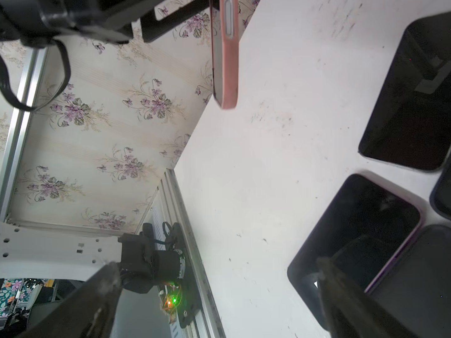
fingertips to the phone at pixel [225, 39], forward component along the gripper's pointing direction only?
0.082 m
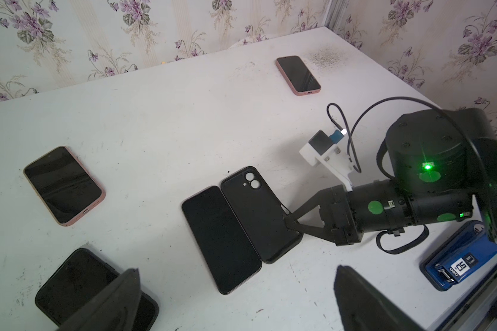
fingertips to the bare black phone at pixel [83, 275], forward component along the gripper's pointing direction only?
0.118 m
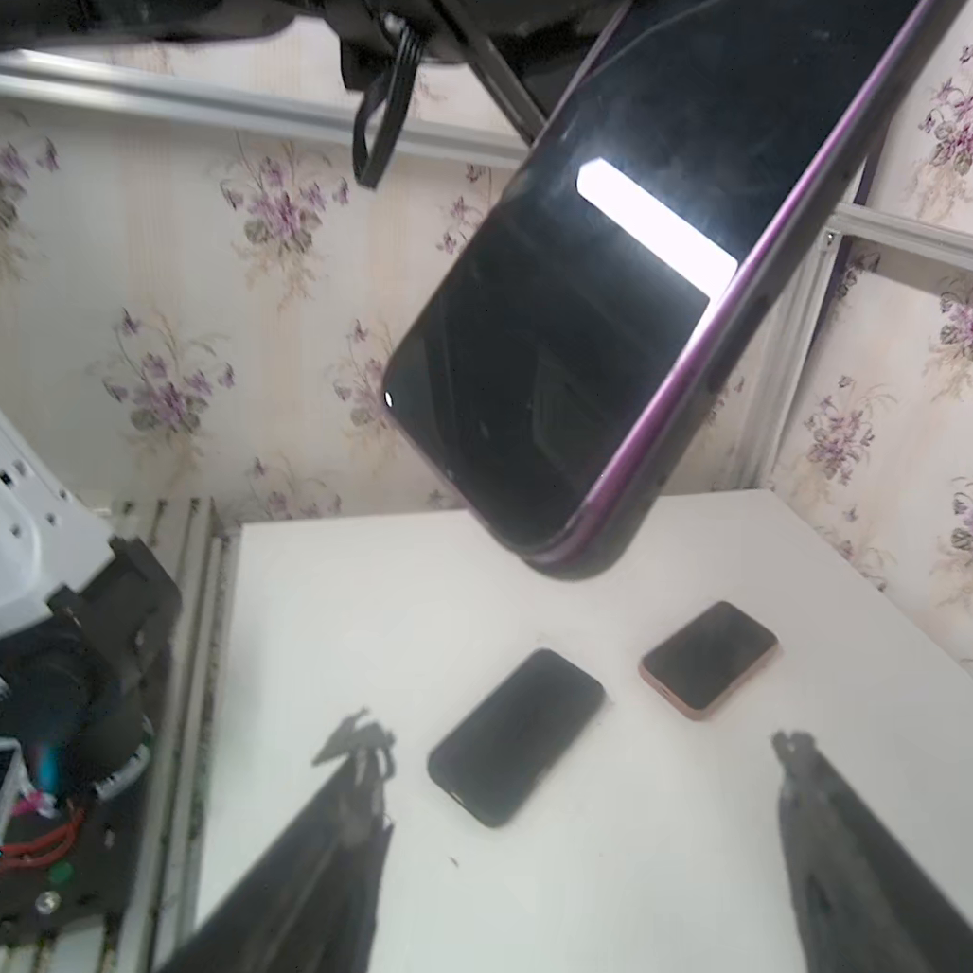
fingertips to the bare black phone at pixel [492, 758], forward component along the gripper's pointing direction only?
0.256 m
